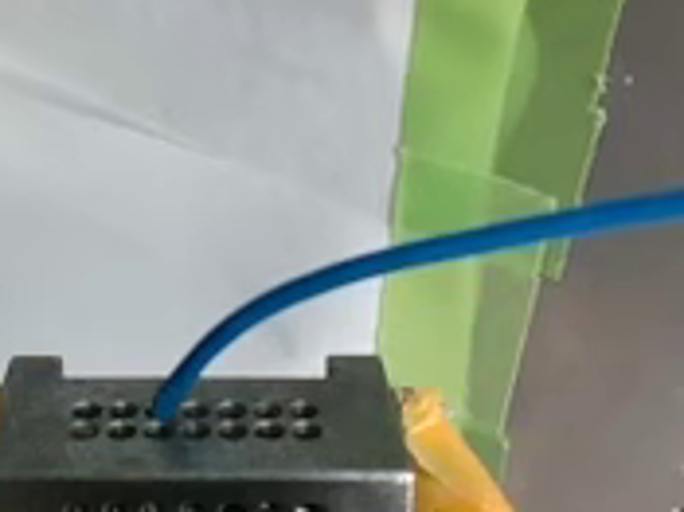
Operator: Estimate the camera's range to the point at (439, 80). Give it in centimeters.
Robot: 27.2 cm or so.
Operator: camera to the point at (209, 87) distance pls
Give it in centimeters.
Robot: The point at (209, 87) sits about 31.2 cm away.
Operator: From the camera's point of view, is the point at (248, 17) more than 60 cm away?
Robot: No.
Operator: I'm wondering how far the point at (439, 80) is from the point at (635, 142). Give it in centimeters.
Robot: Approximately 4.4 cm.
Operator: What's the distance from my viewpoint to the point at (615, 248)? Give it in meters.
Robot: Roughly 0.282 m.
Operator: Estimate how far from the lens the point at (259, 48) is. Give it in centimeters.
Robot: Looks like 29.4 cm.
